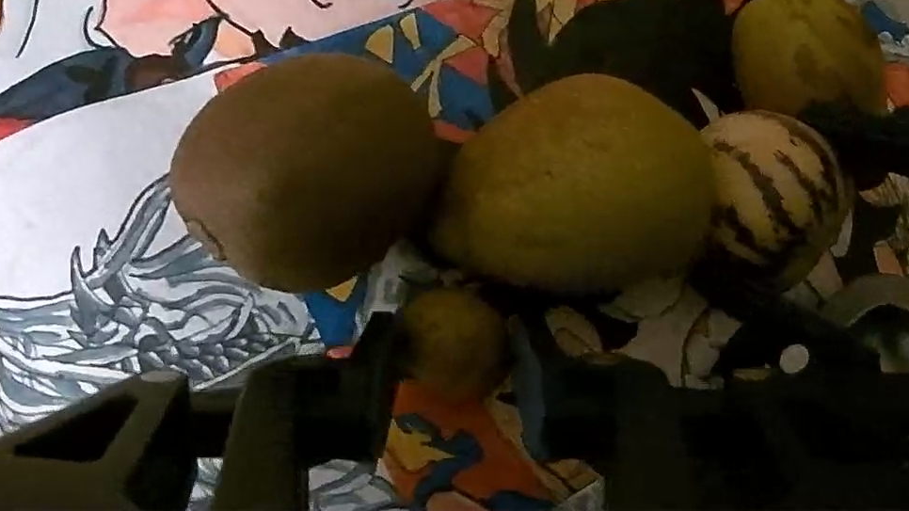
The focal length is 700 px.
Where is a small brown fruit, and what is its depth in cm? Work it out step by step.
Location: (454, 343)
Endpoints: (449, 287), (464, 399)
Size in pixels = sqrt((464 - 449)**2 + (399 - 287)**2) = 113 px
True size ~ 2.7 cm
Depth = focal length * true size / size in pixels = 700 * 2.7 / 113 = 16.7 cm
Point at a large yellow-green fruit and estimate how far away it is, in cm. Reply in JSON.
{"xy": [571, 183], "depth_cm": 15.8}
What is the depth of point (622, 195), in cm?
15.9
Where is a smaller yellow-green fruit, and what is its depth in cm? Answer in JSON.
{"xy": [806, 45], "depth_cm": 18.8}
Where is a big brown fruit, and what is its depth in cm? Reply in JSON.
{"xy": [304, 168], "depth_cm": 14.9}
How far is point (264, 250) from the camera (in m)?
0.150
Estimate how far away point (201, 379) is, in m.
0.163
